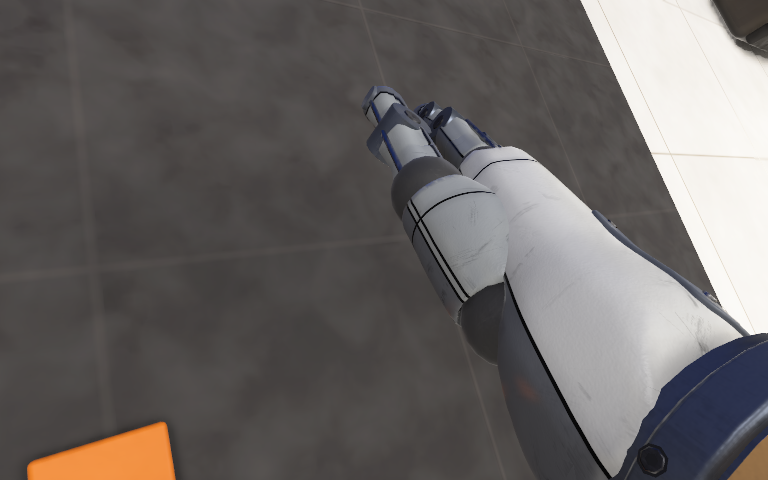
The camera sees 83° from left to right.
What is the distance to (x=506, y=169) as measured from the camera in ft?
0.396

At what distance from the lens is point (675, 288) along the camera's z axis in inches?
3.07

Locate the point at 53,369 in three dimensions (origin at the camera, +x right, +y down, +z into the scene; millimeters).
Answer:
(-172, 67, 228)

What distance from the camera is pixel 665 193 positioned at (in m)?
0.644

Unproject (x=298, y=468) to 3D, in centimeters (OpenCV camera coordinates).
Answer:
(-5.2, 14.0, 26.9)

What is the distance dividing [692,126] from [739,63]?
0.522m

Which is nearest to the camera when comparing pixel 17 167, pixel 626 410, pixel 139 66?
pixel 626 410

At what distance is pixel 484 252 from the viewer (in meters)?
0.100

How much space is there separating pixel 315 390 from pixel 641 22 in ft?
3.165

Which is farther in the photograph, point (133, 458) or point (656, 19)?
point (656, 19)

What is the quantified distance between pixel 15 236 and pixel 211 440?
0.512 ft

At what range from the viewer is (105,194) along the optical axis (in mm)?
270

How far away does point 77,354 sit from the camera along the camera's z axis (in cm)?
23.5

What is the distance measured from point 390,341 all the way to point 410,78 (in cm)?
27.1

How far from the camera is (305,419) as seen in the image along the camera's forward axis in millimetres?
281

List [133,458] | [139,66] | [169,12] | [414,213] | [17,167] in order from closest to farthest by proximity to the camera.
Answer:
[414,213] → [133,458] → [17,167] → [139,66] → [169,12]

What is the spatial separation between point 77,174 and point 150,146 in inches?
1.83

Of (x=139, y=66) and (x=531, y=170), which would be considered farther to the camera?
(x=139, y=66)

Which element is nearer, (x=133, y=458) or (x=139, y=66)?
(x=133, y=458)

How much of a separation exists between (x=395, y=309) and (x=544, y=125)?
34.0 centimetres

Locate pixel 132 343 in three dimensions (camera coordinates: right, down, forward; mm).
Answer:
(-143, 59, 249)

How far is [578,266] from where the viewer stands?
8.4cm

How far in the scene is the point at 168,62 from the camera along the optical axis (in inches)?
12.67
